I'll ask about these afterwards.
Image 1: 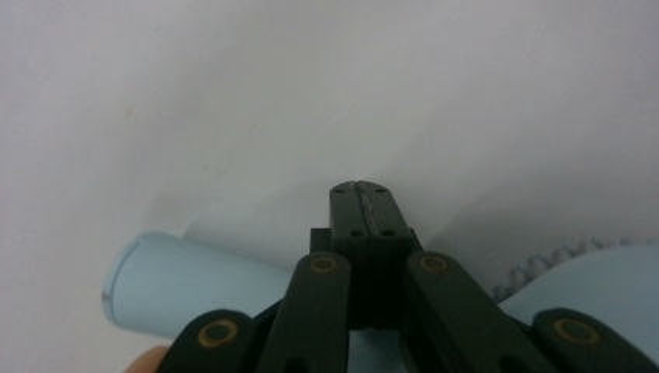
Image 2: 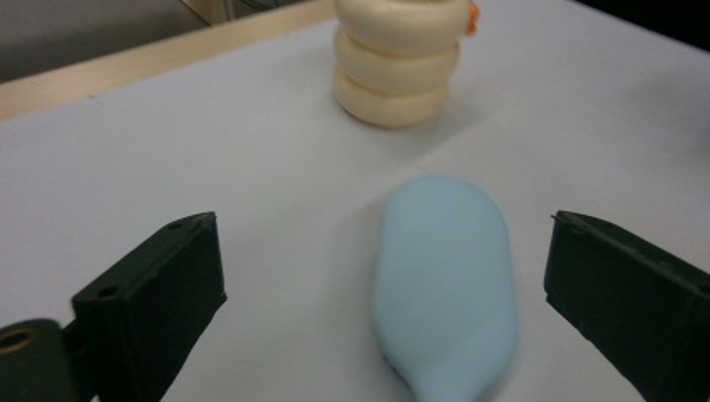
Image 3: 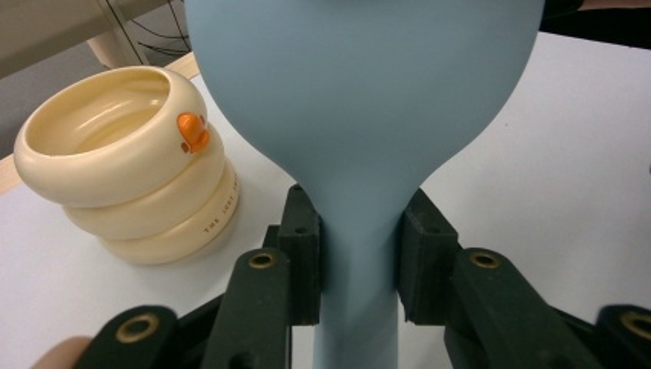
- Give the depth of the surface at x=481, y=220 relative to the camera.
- 0.23 m
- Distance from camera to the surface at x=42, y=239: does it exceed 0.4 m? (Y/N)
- N
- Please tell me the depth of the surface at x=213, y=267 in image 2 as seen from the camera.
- 0.09 m
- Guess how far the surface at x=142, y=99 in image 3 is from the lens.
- 0.23 m
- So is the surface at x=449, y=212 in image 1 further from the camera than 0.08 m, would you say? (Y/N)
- Y
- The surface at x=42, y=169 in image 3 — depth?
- 0.17 m
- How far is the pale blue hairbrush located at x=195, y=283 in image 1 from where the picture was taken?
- 0.11 m
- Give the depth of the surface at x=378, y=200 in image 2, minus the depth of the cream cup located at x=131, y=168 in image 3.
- 0.10 m
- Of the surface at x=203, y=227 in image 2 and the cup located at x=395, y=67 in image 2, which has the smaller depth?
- the surface at x=203, y=227 in image 2
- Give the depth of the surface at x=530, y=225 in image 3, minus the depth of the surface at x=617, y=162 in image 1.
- 0.11 m
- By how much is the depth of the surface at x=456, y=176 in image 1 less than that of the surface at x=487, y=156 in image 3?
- 0.14 m
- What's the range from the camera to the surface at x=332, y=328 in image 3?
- 0.09 m
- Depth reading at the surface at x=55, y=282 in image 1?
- 0.15 m
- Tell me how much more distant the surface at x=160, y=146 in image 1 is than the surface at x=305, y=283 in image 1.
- 0.07 m
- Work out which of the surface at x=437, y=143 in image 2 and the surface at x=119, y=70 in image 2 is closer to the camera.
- the surface at x=437, y=143 in image 2
